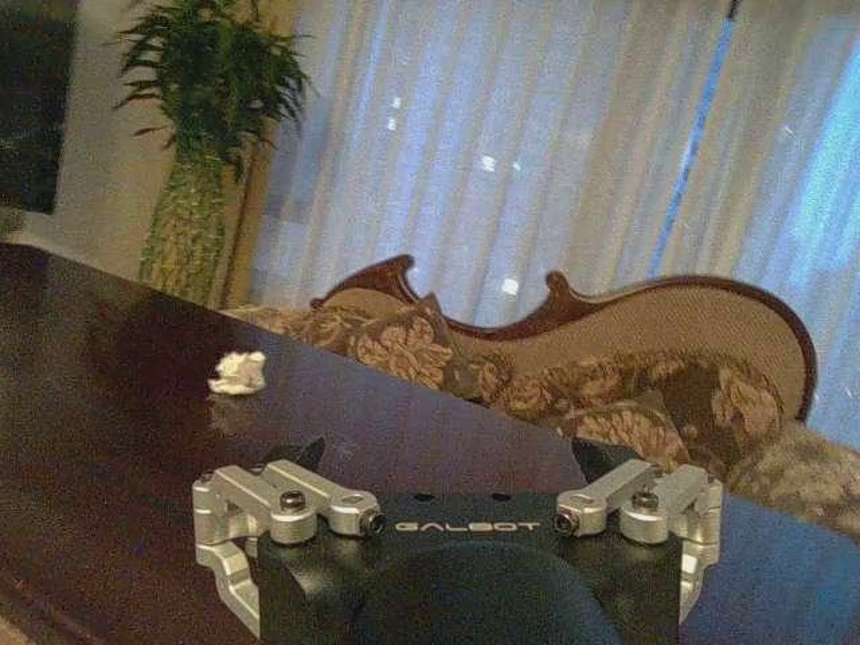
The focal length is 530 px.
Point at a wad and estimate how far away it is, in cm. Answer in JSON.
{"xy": [239, 371], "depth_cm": 45.6}
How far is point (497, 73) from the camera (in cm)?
243.4
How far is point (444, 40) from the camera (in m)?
2.510
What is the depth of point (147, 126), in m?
2.751
